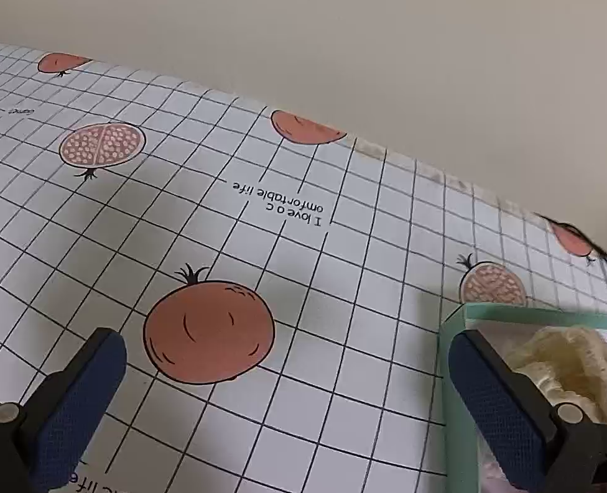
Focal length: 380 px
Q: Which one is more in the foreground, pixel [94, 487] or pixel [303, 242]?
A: pixel [94, 487]
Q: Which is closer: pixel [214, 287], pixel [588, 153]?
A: pixel [214, 287]
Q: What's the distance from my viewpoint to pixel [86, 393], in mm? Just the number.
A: 78
